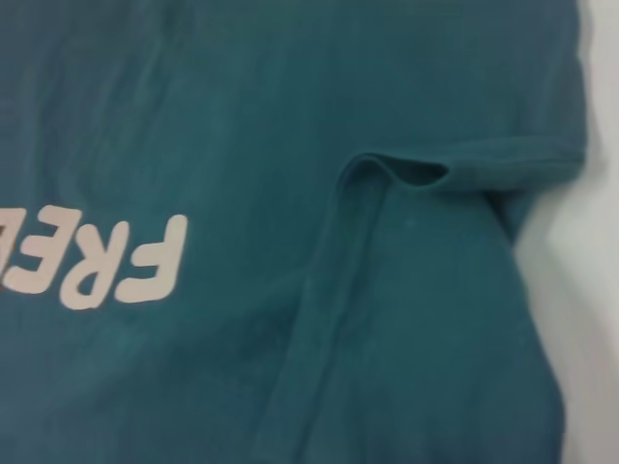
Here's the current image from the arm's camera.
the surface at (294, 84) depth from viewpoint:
0.325 meters
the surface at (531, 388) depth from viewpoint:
0.206 meters
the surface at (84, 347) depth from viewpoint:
0.283 meters
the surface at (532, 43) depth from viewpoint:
0.283 meters
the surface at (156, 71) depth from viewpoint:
0.375 meters
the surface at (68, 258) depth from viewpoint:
0.316 meters
